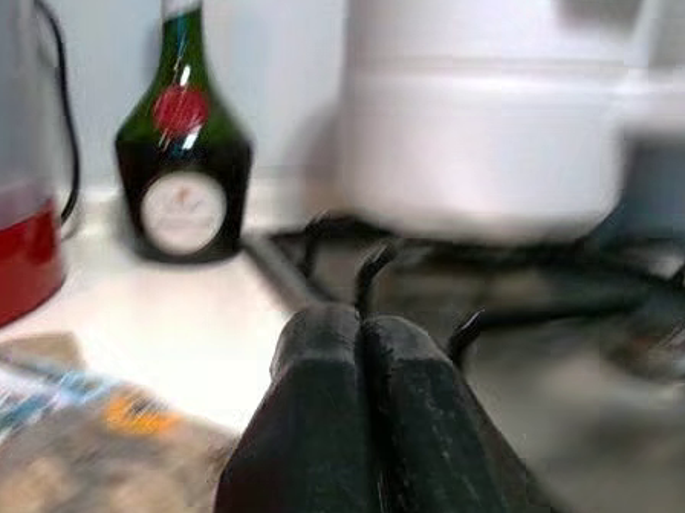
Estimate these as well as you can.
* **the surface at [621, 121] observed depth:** 35.9 centimetres
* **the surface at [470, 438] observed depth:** 6.3 centimetres
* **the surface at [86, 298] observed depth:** 38.2 centimetres
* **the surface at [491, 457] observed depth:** 6.2 centimetres
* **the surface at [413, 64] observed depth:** 35.8 centimetres
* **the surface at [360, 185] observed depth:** 40.6 centimetres
